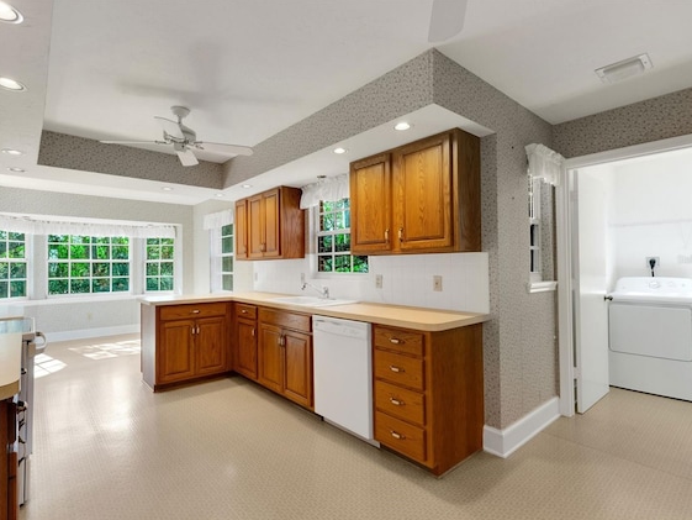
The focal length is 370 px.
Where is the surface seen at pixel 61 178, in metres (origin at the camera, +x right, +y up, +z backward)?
(-2.99, 0.85, -3.71)

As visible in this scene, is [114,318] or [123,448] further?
[114,318]

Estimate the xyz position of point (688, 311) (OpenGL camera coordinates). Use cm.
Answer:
(301, -46, -343)

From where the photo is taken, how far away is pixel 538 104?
9.33 ft

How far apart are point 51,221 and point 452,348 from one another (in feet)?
21.1

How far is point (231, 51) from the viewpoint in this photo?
2044 mm

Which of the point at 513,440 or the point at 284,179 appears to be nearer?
the point at 513,440

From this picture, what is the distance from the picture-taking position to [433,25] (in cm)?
131

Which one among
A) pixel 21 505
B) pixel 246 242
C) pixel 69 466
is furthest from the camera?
pixel 246 242

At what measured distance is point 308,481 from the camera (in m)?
2.12

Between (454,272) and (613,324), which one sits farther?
(613,324)

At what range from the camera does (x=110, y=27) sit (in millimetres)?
1809

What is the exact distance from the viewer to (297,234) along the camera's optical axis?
160 inches

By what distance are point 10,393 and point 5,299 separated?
235 inches

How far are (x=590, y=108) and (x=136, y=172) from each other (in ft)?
13.5

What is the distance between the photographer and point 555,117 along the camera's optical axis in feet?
10.2

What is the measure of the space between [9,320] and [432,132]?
3.09 meters

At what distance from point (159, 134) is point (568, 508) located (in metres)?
4.01

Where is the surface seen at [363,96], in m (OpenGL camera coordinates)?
(0.11, 1.09, -2.48)

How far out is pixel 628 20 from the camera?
191 cm

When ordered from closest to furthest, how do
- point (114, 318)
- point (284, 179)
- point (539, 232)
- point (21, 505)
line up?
point (21, 505) → point (539, 232) → point (284, 179) → point (114, 318)

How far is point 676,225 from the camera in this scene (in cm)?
403

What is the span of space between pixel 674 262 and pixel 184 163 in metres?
4.94
